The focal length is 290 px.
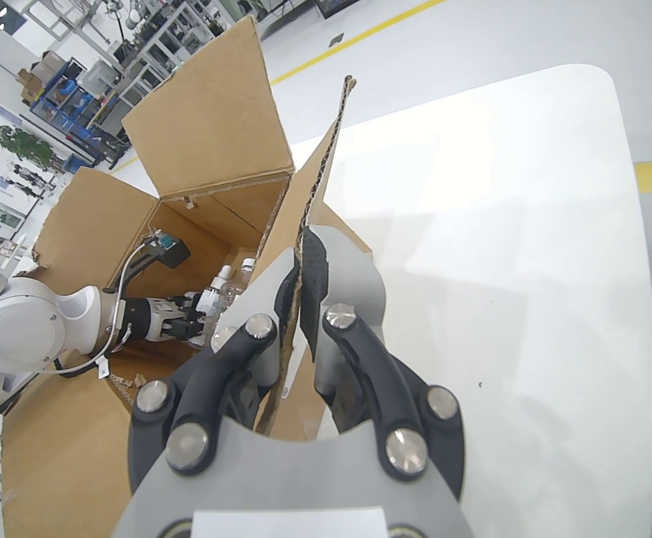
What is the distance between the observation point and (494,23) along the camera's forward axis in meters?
1.261

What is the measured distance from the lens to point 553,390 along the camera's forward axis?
0.228 meters

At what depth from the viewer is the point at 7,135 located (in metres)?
4.544

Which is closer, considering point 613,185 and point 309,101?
point 613,185

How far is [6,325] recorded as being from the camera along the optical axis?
24.7 cm

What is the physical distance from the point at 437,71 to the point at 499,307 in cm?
148.7

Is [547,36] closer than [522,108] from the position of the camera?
No

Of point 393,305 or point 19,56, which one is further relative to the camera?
point 19,56

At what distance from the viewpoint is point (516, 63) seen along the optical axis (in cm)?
111.1

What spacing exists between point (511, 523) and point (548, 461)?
5.1cm

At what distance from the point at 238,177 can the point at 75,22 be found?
6673 mm

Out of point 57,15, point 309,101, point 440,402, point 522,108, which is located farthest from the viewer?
point 57,15

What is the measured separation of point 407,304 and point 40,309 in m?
0.375

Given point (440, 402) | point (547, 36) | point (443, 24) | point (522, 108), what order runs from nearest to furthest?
point (440, 402), point (522, 108), point (547, 36), point (443, 24)

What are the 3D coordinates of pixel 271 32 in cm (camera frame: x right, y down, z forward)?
(-61.6, -265.8, 297.6)

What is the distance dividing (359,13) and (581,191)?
2.599 m

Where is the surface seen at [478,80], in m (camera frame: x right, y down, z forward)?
(0.643, -0.795, 1.180)

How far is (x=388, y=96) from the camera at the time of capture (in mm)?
1444

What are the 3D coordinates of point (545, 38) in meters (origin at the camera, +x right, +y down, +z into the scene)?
(0.891, -0.925, 1.085)

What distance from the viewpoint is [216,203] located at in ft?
1.208

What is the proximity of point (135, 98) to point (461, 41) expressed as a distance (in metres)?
5.291

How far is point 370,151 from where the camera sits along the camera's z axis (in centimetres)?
44.6

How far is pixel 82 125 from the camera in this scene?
15.046ft
